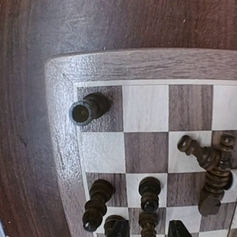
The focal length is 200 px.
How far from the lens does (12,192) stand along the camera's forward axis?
191 millimetres

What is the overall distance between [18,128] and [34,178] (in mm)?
51

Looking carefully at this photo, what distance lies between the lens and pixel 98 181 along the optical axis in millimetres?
142

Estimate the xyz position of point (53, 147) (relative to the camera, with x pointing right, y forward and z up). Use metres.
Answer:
(-0.048, 0.144, -0.021)

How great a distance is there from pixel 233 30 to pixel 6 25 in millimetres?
195

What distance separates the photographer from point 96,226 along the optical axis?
0.352 ft

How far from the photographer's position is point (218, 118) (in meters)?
0.122

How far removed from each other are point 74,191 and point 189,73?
121 mm

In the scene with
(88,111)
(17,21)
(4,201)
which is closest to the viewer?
(88,111)

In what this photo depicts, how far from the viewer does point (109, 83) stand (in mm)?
128

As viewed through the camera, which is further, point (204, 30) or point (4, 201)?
point (4, 201)

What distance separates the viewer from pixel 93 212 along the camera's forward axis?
11.2 cm

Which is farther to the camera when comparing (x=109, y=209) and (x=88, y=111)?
(x=109, y=209)

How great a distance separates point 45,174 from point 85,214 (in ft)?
0.269

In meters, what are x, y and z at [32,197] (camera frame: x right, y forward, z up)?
(-0.091, 0.187, -0.080)

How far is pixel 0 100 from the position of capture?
6.65 inches

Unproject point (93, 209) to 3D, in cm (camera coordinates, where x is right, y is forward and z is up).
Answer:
(-1.6, 11.4, -5.5)

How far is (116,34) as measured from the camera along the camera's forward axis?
0.144m

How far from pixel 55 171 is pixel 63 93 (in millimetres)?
80

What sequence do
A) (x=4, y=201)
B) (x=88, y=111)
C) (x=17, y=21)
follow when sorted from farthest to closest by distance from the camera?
(x=4, y=201) > (x=17, y=21) > (x=88, y=111)

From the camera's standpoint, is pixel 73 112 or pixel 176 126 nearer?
pixel 73 112

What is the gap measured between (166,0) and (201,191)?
0.146m

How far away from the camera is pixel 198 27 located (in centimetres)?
13.4
